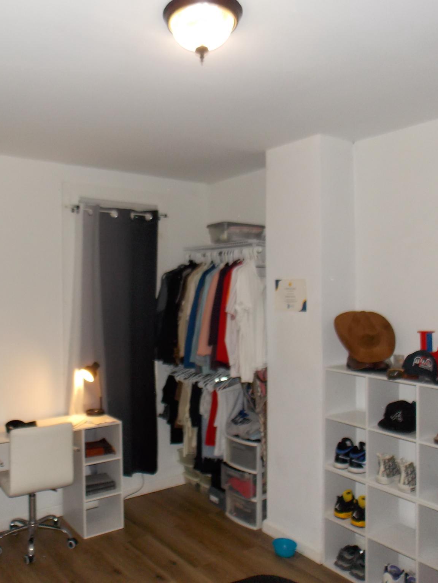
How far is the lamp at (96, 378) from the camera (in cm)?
389.7
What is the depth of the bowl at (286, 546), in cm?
325.1
